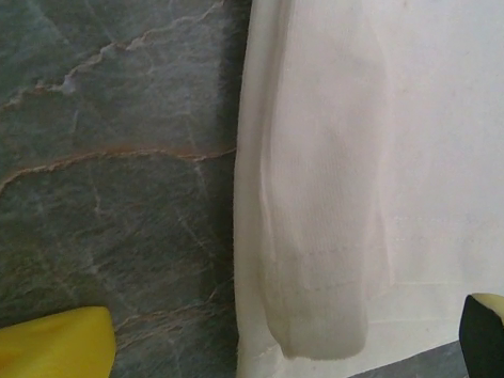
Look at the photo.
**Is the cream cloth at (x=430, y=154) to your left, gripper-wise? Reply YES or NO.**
NO

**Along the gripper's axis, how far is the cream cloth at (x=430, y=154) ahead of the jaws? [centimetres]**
4.7 centimetres along the approach axis.

